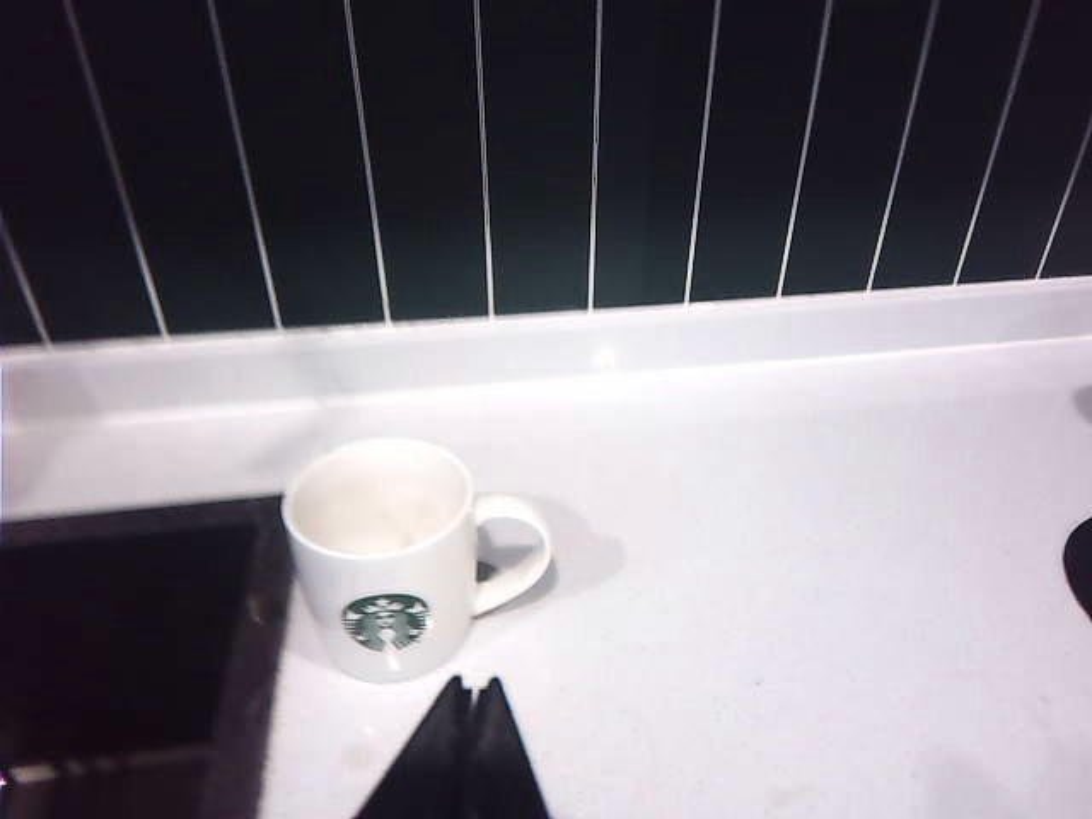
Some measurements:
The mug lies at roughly 13.0 in from the camera.
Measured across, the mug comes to 3.8 in.
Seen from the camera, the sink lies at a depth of 17.1 in.
